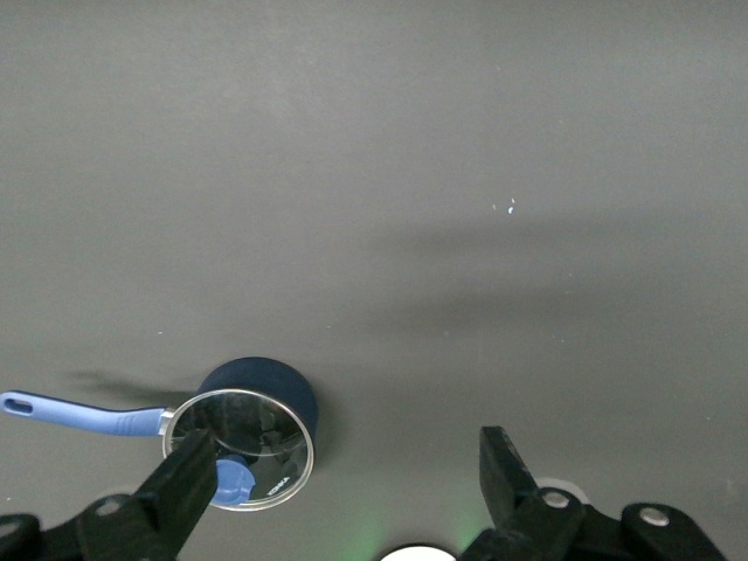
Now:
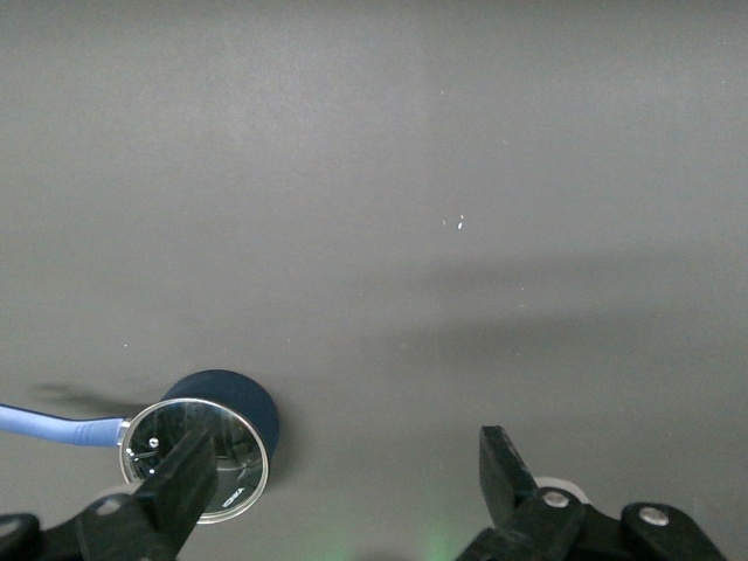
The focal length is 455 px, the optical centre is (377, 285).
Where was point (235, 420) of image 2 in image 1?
[278, 409]
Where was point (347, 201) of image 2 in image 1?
[394, 184]
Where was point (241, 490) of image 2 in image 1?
[286, 478]
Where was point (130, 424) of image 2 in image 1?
[173, 415]
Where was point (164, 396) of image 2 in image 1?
[204, 385]
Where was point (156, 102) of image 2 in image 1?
[191, 76]
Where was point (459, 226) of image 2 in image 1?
[510, 210]
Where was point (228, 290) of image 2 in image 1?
[267, 276]
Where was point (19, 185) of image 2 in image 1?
[45, 166]
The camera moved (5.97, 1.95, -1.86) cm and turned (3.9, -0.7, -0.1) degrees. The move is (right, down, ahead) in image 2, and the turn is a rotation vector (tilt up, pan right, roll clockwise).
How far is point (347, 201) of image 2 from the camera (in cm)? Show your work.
Same point in image 1: (394, 184)
Lens distortion: small
Without the rotation = (394, 184) rotated by (-3.9, 0.7, 0.1) degrees = (399, 216)
Parallax in x = 399 − 347 = 52 px
Pixels from centre = 399 − 377 = 22 px
Depth = (focal length × move right − pixels from centre × move ahead) / parallax = (455 × 5.97 − 22 × (-1.86)) / 52 = (2716.35 − (-40.92)) / 52 = 2757.27 / 52 = 53.0 cm
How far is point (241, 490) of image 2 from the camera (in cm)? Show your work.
Same point in image 1: (286, 478)
Lens distortion: small
Without the rotation = (286, 478) rotated by (-3.9, 0.7, 0.1) degrees = (289, 515)
Parallax in x = 289 − 241 = 48 px
Pixels from centre = 289 − 377 = -88 px
Depth = (focal length × move right − pixels from centre × move ahead) / parallax = (455 × 5.97 − (-88) × (-1.86)) / 48 = (2716.35 − 163.68) / 48 = 2552.67 / 48 = 53.2 cm
